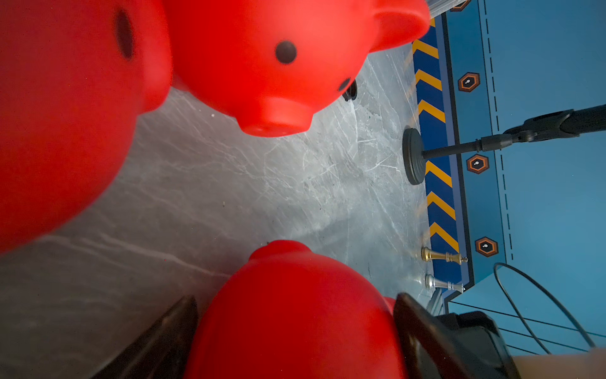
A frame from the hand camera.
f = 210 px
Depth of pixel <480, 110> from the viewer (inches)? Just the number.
20.9
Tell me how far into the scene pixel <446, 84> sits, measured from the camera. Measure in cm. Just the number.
57.1
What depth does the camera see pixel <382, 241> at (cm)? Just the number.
30.9
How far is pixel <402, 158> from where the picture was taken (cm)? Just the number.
40.4
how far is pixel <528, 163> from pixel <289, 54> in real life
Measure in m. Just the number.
0.671
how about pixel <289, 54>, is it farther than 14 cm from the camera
no
